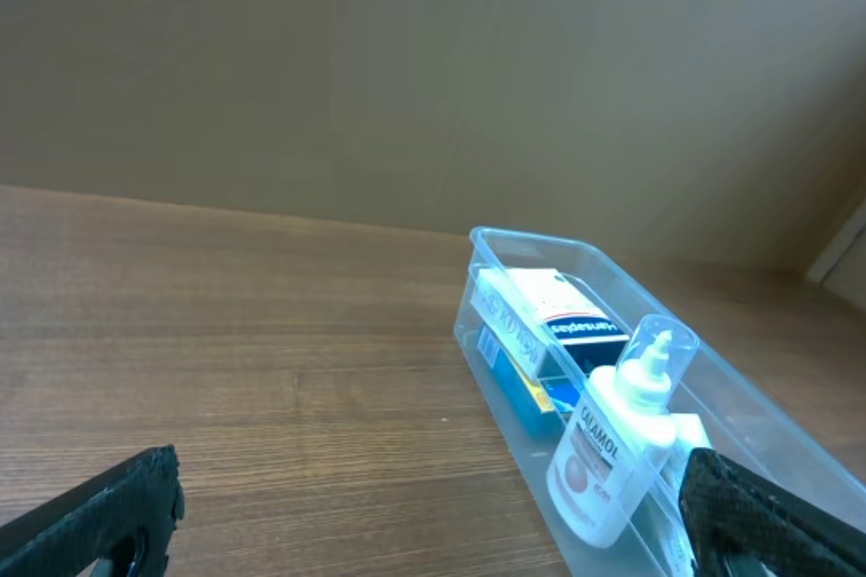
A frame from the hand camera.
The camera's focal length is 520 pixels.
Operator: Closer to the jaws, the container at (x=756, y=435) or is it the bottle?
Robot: The bottle
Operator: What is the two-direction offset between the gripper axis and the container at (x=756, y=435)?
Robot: 0.197 m to the right and 0.147 m down
